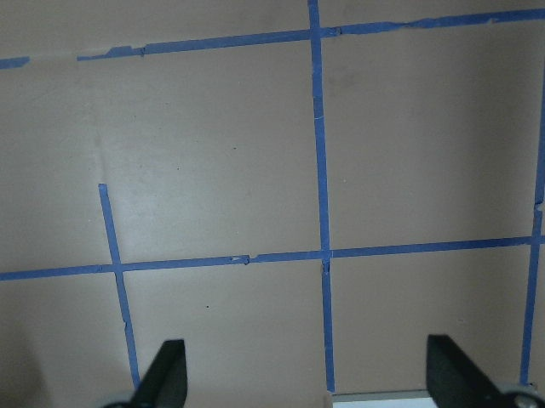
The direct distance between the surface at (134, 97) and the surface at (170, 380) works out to 363 mm.
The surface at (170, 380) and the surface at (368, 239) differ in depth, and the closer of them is the surface at (170, 380).
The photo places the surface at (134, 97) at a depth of 424 mm.
